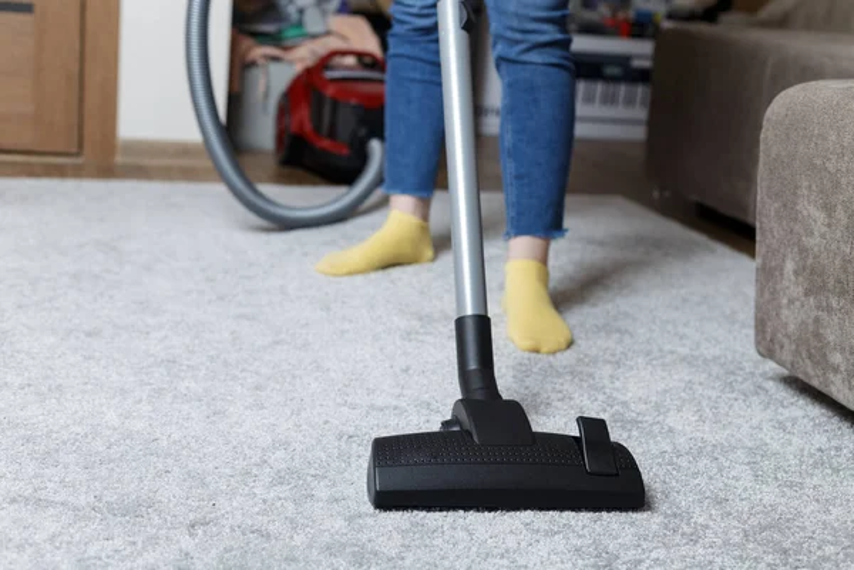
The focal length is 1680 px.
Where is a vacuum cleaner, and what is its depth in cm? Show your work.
Location: (332, 116)
Edge pixels: (305, 168), (366, 53)
Size in pixels = sqrt((366 - 305)^2 + (168 - 53)^2) = 130 px
Physical size ≈ 26.6 cm
Distance = focal length * physical size / size in pixels = 1680 * 26.6 / 130 = 343.8 cm
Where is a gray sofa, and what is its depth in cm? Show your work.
Location: (807, 235)
Edge pixels: (807, 84), (810, 384)
Size in pixels = sqrt((810 - 807)^2 + (384 - 84)^2) = 300 px
Physical size ≈ 35.4 cm
Distance = focal length * physical size / size in pixels = 1680 * 35.4 / 300 = 198.2 cm
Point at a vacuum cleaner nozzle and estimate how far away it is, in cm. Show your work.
Location: (504, 466)
Edge pixels: (370, 463), (638, 469)
Size in pixels = sqrt((638 - 370)^2 + (469 - 463)^2) = 268 px
Physical size ≈ 27.5 cm
Distance = focal length * physical size / size in pixels = 1680 * 27.5 / 268 = 172.4 cm
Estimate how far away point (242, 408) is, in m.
1.92
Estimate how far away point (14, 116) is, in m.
3.29
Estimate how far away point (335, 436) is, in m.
1.87
